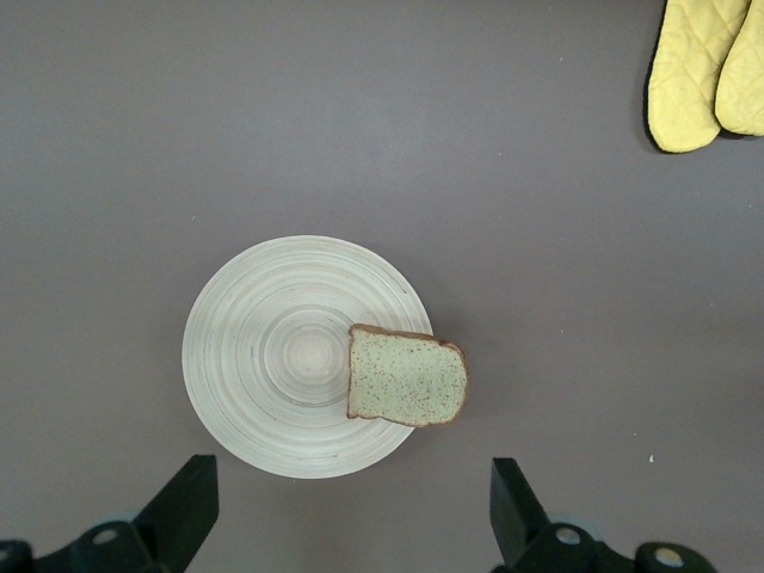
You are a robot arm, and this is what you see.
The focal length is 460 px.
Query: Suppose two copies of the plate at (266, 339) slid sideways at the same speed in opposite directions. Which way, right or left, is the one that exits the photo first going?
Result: left
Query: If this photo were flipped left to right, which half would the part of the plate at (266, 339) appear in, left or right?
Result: right
